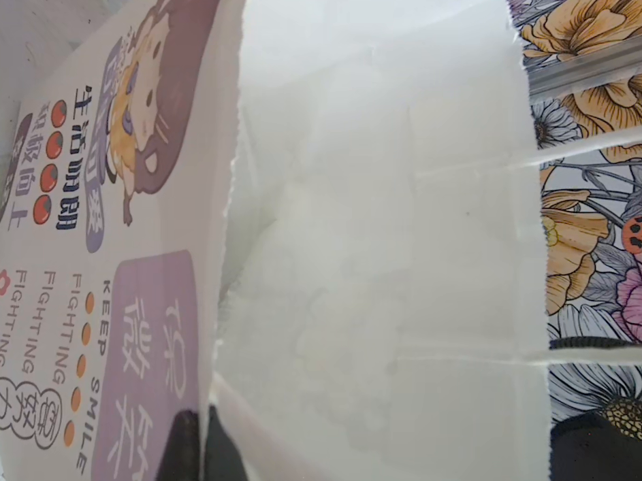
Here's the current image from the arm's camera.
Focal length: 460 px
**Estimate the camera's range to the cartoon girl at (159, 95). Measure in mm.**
129 mm.

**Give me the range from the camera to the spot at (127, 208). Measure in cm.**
13.9 cm.

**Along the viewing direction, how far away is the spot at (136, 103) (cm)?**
14.1 cm.

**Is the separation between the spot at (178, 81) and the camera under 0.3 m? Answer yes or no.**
Yes.

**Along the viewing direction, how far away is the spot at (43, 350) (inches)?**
6.9 in.

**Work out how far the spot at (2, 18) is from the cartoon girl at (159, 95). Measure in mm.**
255 mm.

